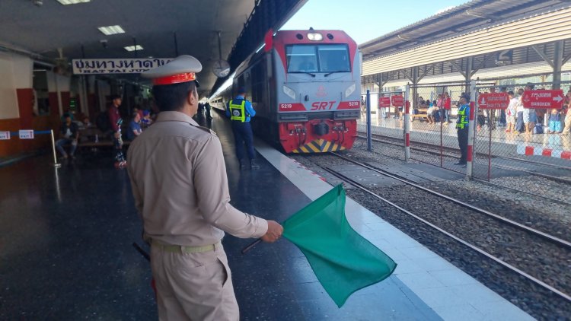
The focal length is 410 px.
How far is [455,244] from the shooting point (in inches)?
189

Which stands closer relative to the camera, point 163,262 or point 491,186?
point 163,262

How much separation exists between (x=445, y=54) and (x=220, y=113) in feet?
97.8

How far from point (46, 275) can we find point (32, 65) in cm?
1140

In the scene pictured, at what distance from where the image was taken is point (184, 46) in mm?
17016

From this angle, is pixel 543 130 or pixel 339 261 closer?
pixel 339 261

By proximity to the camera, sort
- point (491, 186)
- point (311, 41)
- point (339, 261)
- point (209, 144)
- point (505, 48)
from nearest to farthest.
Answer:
point (209, 144) < point (339, 261) < point (491, 186) < point (311, 41) < point (505, 48)

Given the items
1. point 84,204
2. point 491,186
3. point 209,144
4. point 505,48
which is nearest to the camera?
point 209,144

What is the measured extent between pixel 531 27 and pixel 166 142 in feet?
52.0

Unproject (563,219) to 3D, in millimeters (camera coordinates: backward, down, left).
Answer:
(-5664, 819, -3850)

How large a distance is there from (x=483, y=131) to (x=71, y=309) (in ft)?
46.6

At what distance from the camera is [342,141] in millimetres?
11523

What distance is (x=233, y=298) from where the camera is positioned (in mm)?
1987

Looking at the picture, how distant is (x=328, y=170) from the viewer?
9516 millimetres

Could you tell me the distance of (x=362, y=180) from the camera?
8281 millimetres

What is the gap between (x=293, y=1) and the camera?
8.06m

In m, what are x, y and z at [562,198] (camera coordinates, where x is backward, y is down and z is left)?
(-6.73, 0.63, -4.56)

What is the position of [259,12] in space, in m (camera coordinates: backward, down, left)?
(-11.05, -4.01, 0.71)

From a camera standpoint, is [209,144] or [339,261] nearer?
[209,144]

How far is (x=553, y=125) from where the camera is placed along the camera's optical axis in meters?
8.52

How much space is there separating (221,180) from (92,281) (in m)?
2.61

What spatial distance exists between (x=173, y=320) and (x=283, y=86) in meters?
9.03

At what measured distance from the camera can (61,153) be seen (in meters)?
12.0
